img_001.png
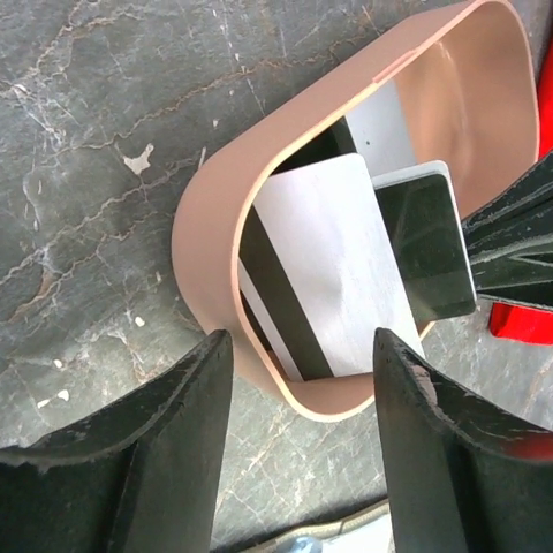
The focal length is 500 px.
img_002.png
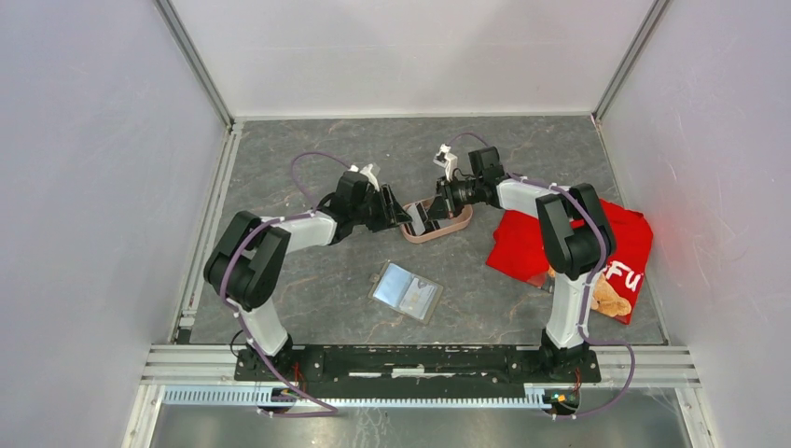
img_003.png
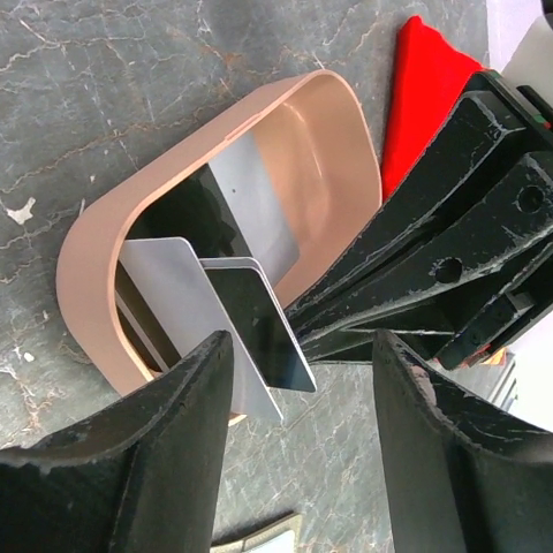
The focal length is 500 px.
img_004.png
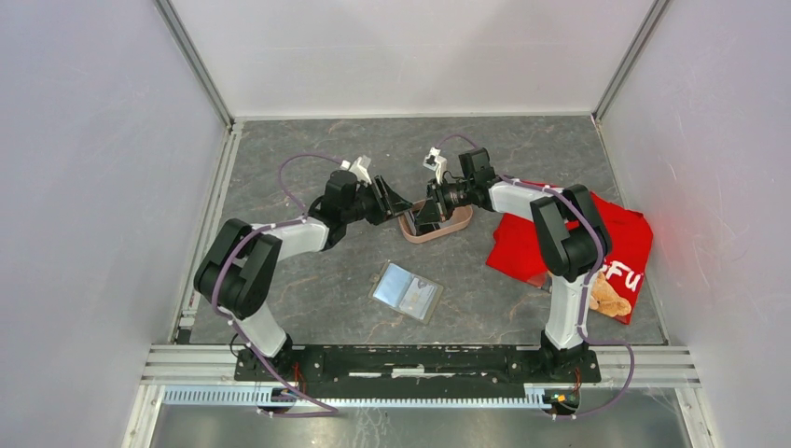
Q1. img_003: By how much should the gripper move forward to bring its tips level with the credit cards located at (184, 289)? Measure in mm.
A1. 28 mm

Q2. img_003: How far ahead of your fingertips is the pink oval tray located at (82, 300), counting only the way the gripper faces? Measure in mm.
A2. 21 mm

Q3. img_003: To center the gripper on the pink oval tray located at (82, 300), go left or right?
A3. left

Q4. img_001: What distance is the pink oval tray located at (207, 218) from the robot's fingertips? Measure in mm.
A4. 45 mm

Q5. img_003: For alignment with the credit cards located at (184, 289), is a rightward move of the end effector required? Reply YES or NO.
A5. NO

